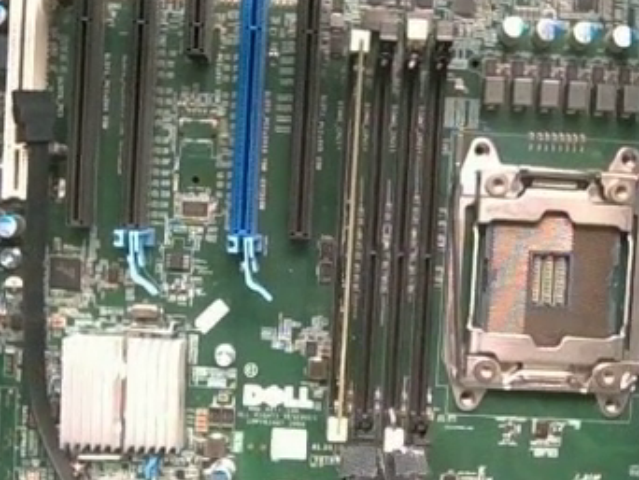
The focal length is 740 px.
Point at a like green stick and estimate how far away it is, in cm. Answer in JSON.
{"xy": [350, 230], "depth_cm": 27.6}
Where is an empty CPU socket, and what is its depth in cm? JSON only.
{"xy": [552, 271], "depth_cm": 28.1}
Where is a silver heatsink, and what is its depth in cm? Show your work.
Pixel: (124, 393)
Edge pixels: (60, 390), (185, 390)
Size in pixels = 185 - 60 = 125 px
True size ≈ 4.6 cm
Depth = focal length · true size / size in pixels = 740 · 4.6 / 125 = 27.2 cm
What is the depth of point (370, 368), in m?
0.28
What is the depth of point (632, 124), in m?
0.28
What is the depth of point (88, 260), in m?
0.28
